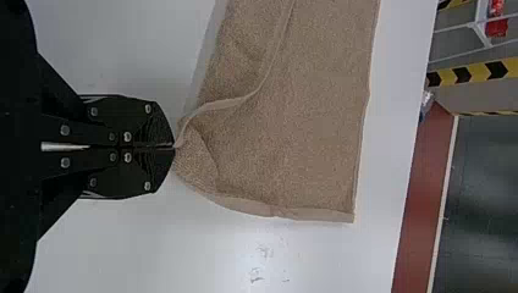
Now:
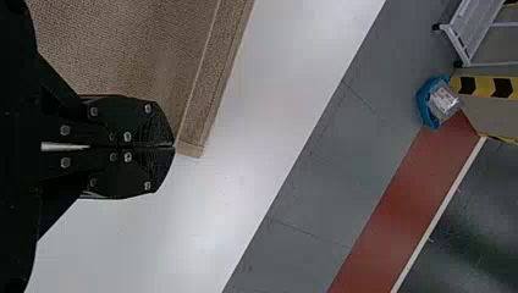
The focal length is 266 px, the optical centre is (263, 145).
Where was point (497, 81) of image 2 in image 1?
[456, 70]
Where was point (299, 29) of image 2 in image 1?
[397, 102]
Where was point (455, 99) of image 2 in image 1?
[428, 92]
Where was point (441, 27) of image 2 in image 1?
hidden
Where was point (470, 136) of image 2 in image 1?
[447, 118]
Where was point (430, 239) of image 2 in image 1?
[445, 218]
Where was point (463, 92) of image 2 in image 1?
[432, 84]
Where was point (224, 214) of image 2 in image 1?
[384, 235]
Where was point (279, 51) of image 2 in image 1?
[391, 119]
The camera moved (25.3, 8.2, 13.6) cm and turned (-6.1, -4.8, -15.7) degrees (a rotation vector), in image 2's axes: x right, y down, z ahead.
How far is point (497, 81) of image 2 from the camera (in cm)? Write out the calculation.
In image 1: (456, 70)
Lens distortion: small
Without the rotation = (456, 70) rotated by (6.1, 4.8, 15.7) degrees = (517, 97)
Disparity in x = 517 - 497 = 20 px
Pixels from centre = 517 - 263 = 254 px
Depth = (focal length * move right - pixels from centre * move ahead) / disparity = (266 * 25.3 - 254 * 13.6) / 20 = (6729.8 - 3454.4) / 20 = 3275.4 / 20 = 163.8 cm
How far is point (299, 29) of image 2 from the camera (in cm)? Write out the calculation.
In image 1: (397, 102)
Lens distortion: small
Without the rotation = (397, 102) rotated by (6.1, 4.8, 15.7) degrees = (440, 114)
Disparity in x = 440 - 299 = 141 px
Pixels from centre = 440 - 263 = 177 px
Depth = (focal length * move right - pixels from centre * move ahead) / disparity = (266 * 25.3 - 177 * 13.6) / 141 = (6729.8 - 2407.2) / 141 = 4322.6 / 141 = 30.7 cm
